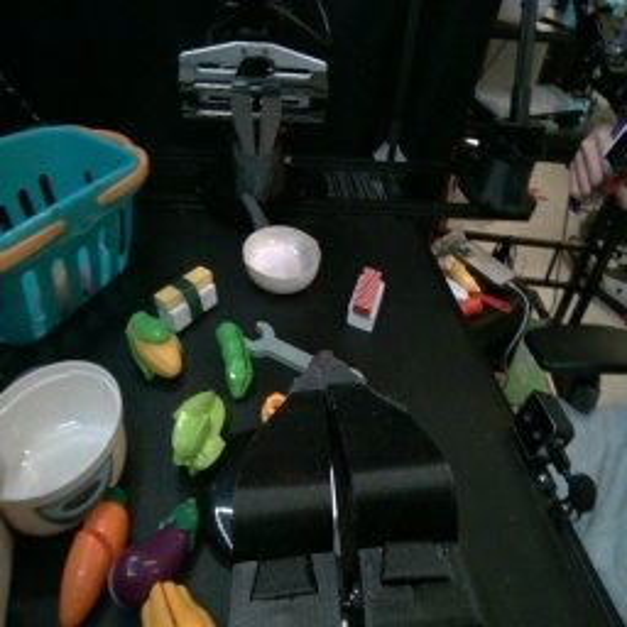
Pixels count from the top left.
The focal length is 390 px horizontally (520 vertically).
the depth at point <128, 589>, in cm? Around 26.7 cm
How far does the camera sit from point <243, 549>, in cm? Around 7.3 cm
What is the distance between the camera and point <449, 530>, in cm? Around 7.0 cm
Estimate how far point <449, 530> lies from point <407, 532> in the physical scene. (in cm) Around 0.8 cm
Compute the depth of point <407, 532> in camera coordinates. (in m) Around 0.071 m
